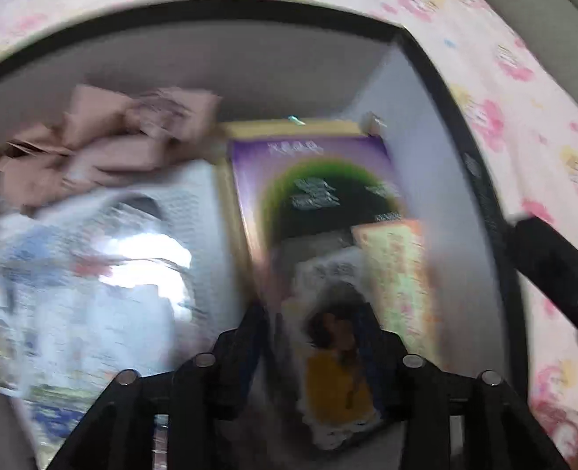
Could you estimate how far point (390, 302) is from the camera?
about 0.143 m

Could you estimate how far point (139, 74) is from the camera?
about 0.116 m

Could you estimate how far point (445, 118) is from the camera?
about 0.123 m

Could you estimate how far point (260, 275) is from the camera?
about 0.132 m

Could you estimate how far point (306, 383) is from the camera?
about 0.122 m

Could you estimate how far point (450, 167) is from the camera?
about 0.129 m

